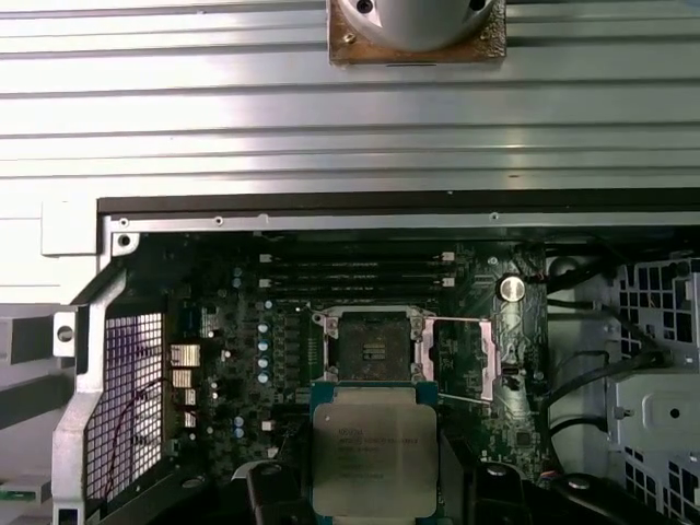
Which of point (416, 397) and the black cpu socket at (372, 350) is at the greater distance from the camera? black cpu socket at (372, 350)
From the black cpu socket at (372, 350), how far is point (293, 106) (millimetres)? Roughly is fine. 230
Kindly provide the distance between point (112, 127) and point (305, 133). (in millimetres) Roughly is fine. 183
